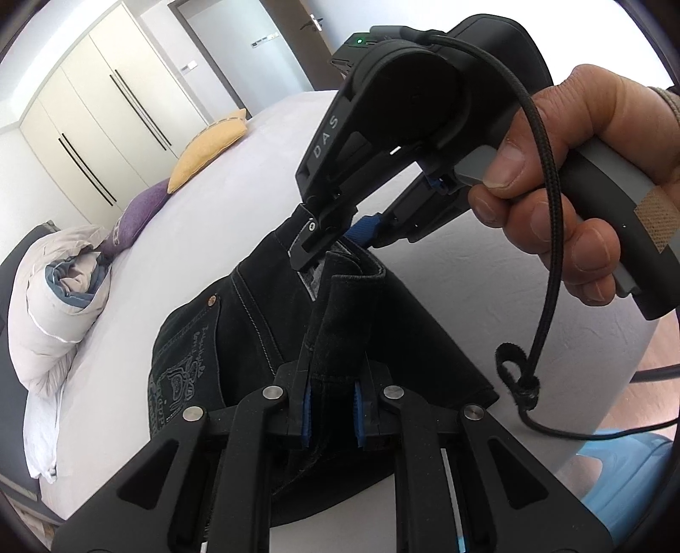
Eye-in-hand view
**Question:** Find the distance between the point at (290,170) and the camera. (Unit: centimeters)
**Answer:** The depth of the point at (290,170) is 51.9 centimeters.

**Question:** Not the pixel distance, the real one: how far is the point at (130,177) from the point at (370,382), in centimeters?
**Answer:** In the real scene, the point at (130,177) and the point at (370,382) are separated by 256.6 centimeters, point to point.

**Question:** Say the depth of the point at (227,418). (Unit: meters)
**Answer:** Seen from the camera, the point at (227,418) lies at a depth of 0.071 meters.

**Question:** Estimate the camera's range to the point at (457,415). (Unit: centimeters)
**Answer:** The point at (457,415) is at a depth of 7.1 centimeters.

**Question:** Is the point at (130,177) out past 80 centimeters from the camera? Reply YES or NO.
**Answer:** YES

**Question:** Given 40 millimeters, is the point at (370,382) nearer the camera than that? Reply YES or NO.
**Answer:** NO

